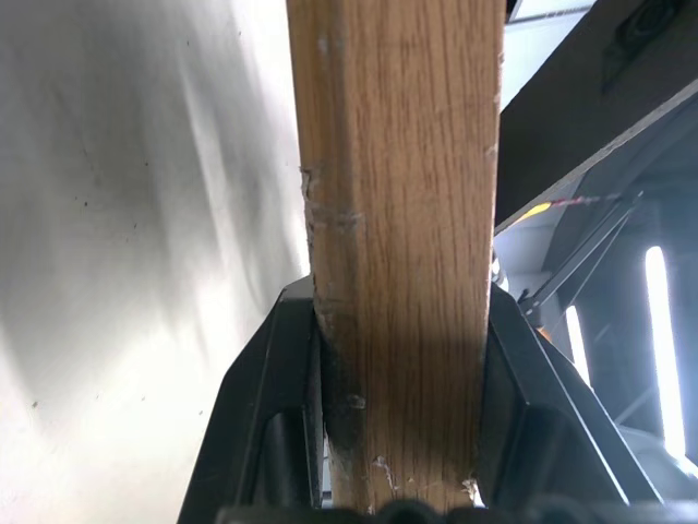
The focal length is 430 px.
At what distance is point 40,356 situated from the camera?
10.9 cm

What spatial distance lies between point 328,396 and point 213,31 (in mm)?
210

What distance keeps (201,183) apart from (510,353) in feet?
0.537

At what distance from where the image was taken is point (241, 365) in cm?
6.7

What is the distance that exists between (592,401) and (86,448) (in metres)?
0.128

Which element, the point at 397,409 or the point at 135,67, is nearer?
the point at 397,409

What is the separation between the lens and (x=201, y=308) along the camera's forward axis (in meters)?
0.182

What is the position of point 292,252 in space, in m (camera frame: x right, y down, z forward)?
(-0.041, -0.008, 0.315)

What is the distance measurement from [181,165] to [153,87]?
0.031 metres

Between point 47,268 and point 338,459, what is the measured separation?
9.2 centimetres

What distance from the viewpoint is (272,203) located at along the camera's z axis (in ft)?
0.920

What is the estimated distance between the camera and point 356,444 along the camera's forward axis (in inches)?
2.87

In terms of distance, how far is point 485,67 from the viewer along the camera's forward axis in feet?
0.184

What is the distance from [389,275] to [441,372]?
18mm

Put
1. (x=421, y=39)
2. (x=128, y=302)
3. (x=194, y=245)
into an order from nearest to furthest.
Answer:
(x=421, y=39) < (x=128, y=302) < (x=194, y=245)

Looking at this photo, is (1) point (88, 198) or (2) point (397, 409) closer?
(2) point (397, 409)

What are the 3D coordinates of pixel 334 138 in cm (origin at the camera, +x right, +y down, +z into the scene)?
(-0.2, -1.7, 5.7)

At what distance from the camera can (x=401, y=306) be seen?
63 mm

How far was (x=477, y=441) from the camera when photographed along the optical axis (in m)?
0.071

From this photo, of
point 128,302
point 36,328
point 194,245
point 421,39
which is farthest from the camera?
point 194,245

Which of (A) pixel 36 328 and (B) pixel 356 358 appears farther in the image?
(A) pixel 36 328

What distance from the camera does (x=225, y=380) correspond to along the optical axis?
65 millimetres

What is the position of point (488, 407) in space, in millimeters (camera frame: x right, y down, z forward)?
(22, 23, 67)
